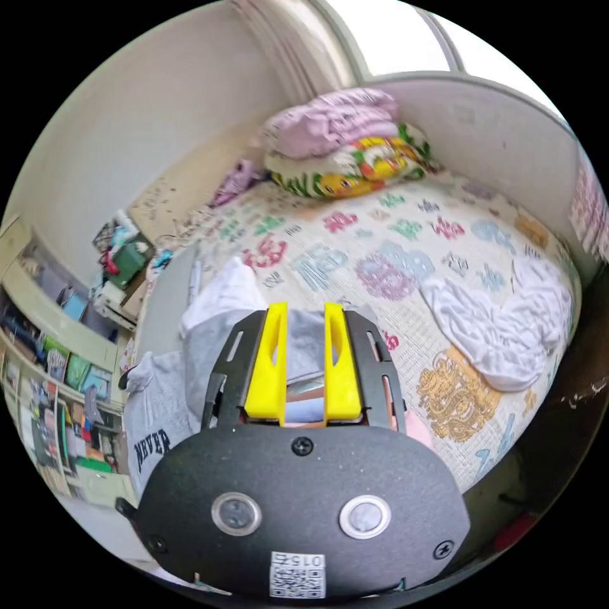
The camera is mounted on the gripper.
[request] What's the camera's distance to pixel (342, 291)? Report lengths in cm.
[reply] 48.4 cm
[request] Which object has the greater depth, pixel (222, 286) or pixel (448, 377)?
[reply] Pixel (222, 286)
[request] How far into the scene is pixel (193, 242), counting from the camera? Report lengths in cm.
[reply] 122.0 cm
